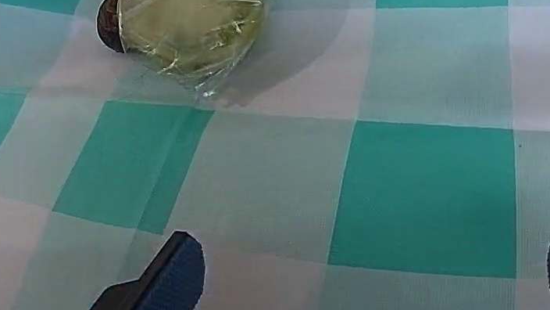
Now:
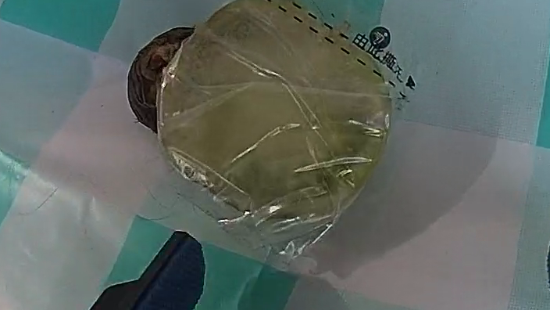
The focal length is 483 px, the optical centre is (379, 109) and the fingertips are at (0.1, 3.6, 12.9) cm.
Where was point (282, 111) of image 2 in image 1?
out of view
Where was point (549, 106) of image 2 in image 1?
out of view
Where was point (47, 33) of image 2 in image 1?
[36, 8]
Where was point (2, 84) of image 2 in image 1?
[2, 51]
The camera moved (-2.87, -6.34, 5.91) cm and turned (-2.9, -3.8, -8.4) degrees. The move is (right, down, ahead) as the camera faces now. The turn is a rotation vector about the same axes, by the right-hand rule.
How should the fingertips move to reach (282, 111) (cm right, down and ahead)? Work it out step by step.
In image 1: out of view, so can't triangulate
Estimated depth ≈ 12.0 cm
Right of the camera = (x − centre x) × depth / focal length = (282 − 379) × 12.0 / 483 = -2.4 cm
Down from the camera = (y − centre y) × depth / focal length = (111 − 109) × 12.0 / 483 = 0.0 cm
Offset = (right, down, depth) − fingertips = (-2.4, 0.0, 12.0) − (0.1, 3.6, 12.9) = (-2.5, -3.6, -0.9) cm
If I closed now, would that point be between the fingertips? no
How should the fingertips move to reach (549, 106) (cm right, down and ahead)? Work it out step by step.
In image 1: out of view, so can't triangulate
Estimated depth ≈ 14.4 cm
Right of the camera ≈ 5.3 cm
Down from the camera ≈ -0.1 cm
Offset = (right, down, depth) − fingertips = (5.3, -0.1, 14.4) − (0.1, 3.6, 12.9) = (5.2, -3.7, 1.5) cm
If I closed now, would that point be between the fingertips? no
